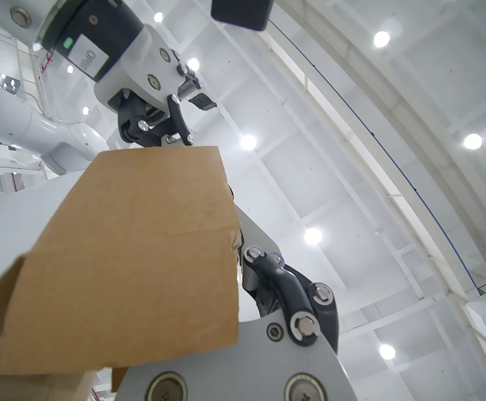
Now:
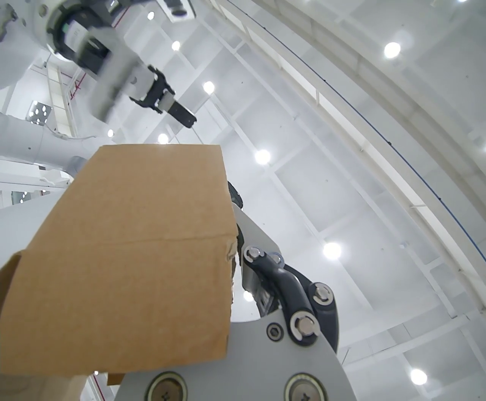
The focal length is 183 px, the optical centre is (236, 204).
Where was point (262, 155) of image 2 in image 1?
[248, 140]
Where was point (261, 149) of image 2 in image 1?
[247, 134]
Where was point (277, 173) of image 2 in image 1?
[262, 159]
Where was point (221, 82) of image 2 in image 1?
[206, 59]
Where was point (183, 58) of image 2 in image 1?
[166, 31]
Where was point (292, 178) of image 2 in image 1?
[277, 165]
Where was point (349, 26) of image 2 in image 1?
[341, 10]
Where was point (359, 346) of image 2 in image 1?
hidden
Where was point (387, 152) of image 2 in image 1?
[370, 143]
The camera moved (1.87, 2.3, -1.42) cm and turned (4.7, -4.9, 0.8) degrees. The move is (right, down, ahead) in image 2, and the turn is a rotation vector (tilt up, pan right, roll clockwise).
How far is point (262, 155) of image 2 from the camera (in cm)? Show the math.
Same point in image 1: (248, 140)
Lens distortion: small
Corrected for the turn = (248, 140) rotated by (-4.7, 4.9, -0.8) degrees = (263, 156)
Shift in x = 263 - 262 = 1 px, too small to triangulate
Estimated depth: about 536.7 cm
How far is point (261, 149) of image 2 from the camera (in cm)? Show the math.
Same point in image 1: (247, 134)
Lens distortion: small
Corrected for the turn = (247, 134) rotated by (-4.7, 4.9, -0.8) degrees = (261, 150)
Shift in y = 150 - 149 = 1 px, too small to triangulate
Estimated depth: about 542.0 cm
